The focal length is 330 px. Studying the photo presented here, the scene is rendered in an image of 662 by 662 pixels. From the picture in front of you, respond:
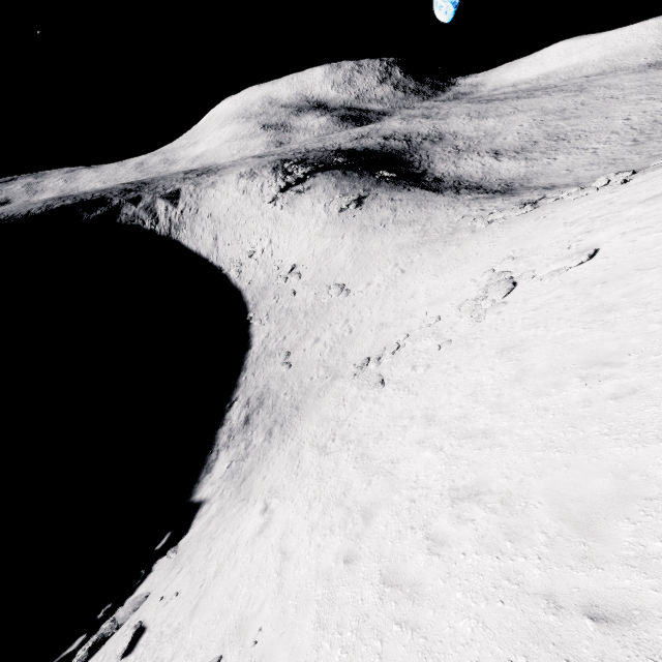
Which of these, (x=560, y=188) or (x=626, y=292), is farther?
(x=560, y=188)

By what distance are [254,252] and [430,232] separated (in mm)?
26656

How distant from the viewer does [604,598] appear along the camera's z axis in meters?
3.85

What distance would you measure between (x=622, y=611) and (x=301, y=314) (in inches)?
1337

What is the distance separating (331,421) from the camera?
17922 millimetres

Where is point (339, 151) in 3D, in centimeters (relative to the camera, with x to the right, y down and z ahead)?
(184, -3765, 6944)

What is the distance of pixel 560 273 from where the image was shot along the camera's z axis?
13.2 meters

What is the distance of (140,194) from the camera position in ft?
200

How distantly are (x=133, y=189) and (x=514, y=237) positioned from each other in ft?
234

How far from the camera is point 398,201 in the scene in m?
45.9

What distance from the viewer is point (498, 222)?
2711cm

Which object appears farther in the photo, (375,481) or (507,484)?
(375,481)

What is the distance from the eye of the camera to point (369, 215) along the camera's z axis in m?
45.2

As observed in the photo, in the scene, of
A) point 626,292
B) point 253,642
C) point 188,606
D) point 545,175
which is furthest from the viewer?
point 545,175

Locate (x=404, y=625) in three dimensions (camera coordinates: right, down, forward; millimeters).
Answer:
(1196, 4758, 5352)

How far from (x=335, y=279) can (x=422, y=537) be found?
33.4 m

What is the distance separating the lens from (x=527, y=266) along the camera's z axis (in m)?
16.7

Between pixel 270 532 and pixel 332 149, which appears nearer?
pixel 270 532

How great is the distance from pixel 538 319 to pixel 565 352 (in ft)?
9.62

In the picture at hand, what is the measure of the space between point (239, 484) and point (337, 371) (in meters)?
9.60

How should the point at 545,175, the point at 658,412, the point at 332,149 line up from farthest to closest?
1. the point at 332,149
2. the point at 545,175
3. the point at 658,412

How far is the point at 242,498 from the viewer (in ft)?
51.5

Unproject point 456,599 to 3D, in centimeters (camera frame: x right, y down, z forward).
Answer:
(194, 415, 512)
